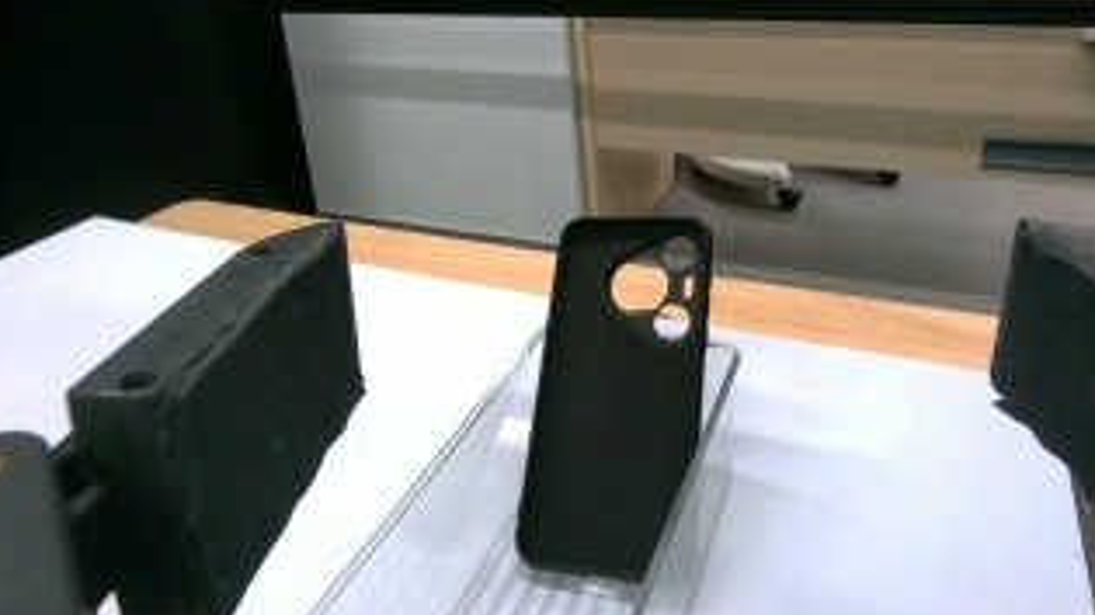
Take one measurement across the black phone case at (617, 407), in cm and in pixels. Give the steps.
Physical size ≈ 16.3 cm
Edges: (593, 572), (646, 219)
Size in the image = √((646 - 593)² + (572 - 219)²) = 357 px
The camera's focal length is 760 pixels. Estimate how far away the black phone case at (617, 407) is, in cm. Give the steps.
Depth = focal length × physical size / size in the image = 760 × 16.3 / 357 = 34.7 cm
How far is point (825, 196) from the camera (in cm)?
213.8
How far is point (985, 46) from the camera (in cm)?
130.6
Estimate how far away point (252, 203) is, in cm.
167.1
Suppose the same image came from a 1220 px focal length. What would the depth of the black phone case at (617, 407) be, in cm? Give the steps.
Depth = focal length × physical size / size in the image = 1220 × 16.3 / 357 = 55.7 cm
